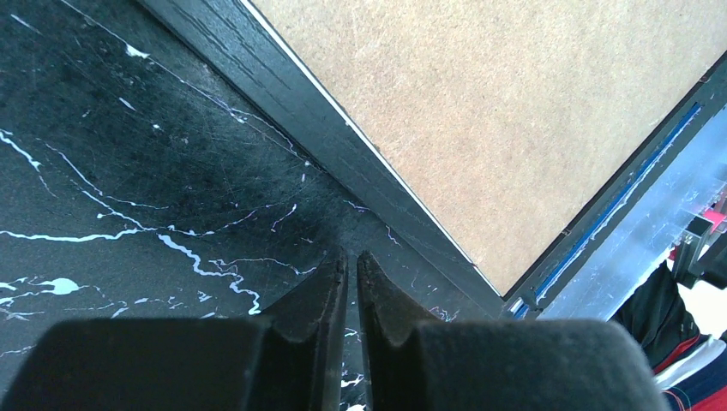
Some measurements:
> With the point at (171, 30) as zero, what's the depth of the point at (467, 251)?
about 120 mm
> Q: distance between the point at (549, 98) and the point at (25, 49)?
about 186 mm
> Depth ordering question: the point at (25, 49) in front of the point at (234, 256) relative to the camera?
yes
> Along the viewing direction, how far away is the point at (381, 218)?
about 163 mm
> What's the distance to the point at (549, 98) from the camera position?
about 171 mm
